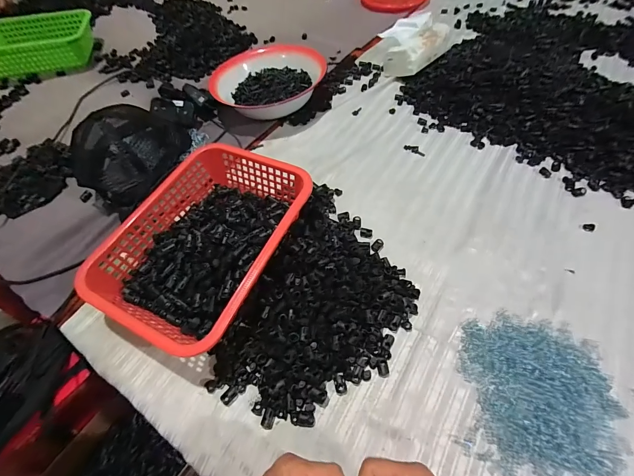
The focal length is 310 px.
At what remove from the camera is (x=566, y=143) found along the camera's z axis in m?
0.564

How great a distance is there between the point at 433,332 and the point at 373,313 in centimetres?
8.3

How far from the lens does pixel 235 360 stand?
0.388 m

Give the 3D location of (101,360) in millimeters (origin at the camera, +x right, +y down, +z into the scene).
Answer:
(-287, 164, 406)

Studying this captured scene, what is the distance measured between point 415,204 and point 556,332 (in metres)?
0.265

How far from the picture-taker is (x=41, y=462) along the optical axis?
593 mm

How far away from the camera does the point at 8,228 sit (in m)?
0.522

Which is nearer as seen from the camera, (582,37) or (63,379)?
(63,379)

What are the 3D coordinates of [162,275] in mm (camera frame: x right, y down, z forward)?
(-221, 53, 435)

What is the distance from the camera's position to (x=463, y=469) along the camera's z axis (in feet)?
1.080

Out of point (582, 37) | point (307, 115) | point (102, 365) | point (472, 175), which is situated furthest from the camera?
point (582, 37)

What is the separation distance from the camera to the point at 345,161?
0.606 metres

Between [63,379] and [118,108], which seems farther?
[63,379]

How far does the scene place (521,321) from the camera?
410 millimetres

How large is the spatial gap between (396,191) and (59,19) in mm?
1050

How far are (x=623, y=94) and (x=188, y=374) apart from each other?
33.15 inches

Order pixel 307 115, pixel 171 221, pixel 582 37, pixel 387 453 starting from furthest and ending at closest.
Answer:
pixel 582 37 → pixel 307 115 → pixel 171 221 → pixel 387 453

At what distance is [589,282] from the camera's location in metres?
0.444

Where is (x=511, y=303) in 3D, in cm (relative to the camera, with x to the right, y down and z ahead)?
(27.0, 9.1, 43.0)

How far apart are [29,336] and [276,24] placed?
1.034 metres

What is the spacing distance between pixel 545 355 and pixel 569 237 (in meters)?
0.212

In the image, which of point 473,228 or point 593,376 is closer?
point 593,376

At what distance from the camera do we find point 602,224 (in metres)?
0.490
